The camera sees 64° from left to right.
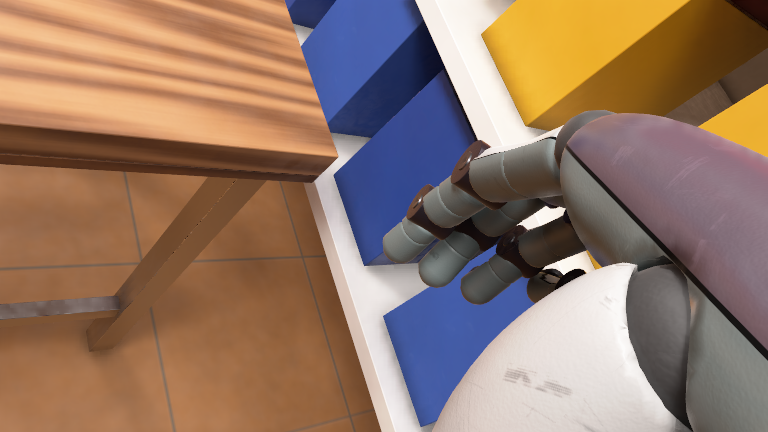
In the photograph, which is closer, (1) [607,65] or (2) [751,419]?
(2) [751,419]

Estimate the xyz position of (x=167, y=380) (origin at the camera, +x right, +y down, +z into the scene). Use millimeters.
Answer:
(-498, 378, 1404)

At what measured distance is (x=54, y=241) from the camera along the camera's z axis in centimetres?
140.2

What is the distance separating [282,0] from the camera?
0.928 m

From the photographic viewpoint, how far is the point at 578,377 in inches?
3.11

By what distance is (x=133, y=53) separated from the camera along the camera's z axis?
0.698 meters

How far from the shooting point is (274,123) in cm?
78.4

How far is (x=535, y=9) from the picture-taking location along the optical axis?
0.902m

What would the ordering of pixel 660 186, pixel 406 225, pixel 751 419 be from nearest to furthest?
pixel 751 419 → pixel 660 186 → pixel 406 225

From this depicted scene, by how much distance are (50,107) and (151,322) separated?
94.8 cm

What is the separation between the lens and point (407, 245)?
0.215m

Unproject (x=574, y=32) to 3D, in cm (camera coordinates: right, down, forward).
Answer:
(26.7, -25.7, 85.5)

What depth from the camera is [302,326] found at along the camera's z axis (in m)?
1.708

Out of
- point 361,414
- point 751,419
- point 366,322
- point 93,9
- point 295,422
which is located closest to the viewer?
point 751,419

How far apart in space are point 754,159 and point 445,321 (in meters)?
0.914

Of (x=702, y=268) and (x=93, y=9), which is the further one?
(x=93, y=9)

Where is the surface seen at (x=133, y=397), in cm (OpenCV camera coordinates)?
(-55.0, 39.8, 134.0)

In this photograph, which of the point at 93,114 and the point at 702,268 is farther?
the point at 93,114

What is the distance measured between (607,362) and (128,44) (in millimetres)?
733

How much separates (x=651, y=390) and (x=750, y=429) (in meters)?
0.014

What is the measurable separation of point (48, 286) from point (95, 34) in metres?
0.865

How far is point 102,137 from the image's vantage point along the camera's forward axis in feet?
2.059

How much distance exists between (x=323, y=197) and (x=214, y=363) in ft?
1.967
